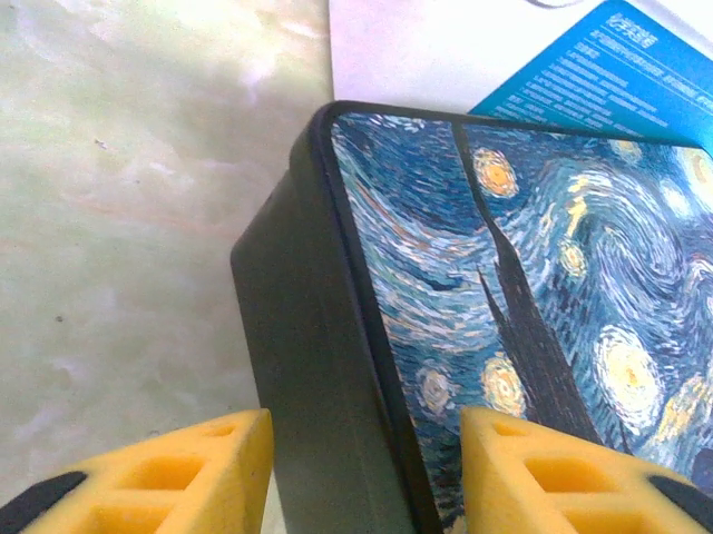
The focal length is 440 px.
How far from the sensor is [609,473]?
64mm

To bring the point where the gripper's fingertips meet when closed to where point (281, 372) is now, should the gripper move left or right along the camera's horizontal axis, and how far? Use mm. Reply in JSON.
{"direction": "left", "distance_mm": 24}

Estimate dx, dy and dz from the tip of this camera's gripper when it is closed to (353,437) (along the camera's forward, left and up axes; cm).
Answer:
(0.4, 0.2, -0.9)

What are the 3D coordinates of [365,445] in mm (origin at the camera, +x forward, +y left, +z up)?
(94, -2, -39)

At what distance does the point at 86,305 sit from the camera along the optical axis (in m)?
0.141

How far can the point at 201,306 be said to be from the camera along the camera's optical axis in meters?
0.159

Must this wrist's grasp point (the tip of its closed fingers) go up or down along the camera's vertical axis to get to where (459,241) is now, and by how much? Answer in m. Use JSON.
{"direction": "up", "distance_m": 0.036}

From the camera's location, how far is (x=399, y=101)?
0.187 metres

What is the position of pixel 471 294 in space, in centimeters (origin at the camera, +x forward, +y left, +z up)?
(10.8, -2.9, -0.7)

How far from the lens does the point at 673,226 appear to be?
0.587 ft

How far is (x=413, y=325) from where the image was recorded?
0.096m

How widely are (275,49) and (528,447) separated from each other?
214 millimetres

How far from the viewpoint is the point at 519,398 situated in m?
0.105

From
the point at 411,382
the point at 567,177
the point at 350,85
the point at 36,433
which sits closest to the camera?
the point at 411,382

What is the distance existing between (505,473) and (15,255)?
152 mm

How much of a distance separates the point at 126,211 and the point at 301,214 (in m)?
0.084

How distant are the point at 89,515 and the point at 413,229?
0.081m

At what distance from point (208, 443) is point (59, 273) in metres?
0.102

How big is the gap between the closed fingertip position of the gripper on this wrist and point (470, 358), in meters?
0.027

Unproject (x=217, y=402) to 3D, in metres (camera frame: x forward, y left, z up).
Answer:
(0.152, 0.048, -0.047)

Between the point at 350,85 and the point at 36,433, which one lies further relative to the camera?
the point at 350,85

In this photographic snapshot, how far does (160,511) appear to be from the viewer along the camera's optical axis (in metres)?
0.057

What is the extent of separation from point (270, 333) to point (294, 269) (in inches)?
1.26

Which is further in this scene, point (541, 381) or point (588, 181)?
point (588, 181)

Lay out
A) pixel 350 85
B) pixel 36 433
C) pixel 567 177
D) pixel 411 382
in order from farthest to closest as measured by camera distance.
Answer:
1. pixel 350 85
2. pixel 567 177
3. pixel 36 433
4. pixel 411 382

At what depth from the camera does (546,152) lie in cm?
14.8

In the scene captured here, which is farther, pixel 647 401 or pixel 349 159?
pixel 647 401
